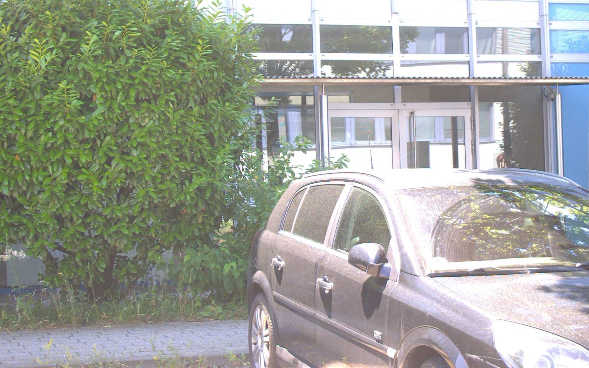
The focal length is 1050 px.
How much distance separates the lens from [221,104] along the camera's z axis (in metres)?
10.2

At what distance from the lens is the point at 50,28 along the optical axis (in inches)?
377

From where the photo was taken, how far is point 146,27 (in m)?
9.87

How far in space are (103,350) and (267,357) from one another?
1.65 m

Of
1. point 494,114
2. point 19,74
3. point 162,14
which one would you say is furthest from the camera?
point 494,114

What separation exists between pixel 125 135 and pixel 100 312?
168 cm

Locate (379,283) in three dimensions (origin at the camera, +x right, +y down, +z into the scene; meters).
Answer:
(0.43, 0.51, 5.18)

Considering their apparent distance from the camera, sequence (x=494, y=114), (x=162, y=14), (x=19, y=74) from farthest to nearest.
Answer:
(x=494, y=114) → (x=162, y=14) → (x=19, y=74)

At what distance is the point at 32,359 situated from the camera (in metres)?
7.90

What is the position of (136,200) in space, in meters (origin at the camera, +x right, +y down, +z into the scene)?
(-1.48, 0.19, 9.95)

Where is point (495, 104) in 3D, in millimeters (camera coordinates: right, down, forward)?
(3379, -1255, 17501)

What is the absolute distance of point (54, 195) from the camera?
30.8 ft

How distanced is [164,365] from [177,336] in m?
1.44

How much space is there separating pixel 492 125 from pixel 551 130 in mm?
2181

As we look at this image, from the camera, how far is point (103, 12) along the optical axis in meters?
9.89

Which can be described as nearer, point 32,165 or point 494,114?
point 32,165

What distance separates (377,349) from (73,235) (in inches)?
199

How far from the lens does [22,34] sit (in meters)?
9.83

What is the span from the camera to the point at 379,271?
5185mm

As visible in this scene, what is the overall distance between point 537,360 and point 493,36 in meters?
12.9

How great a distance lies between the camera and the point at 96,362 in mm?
7666

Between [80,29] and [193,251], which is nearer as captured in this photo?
[80,29]

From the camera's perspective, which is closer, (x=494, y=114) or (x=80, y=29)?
(x=80, y=29)
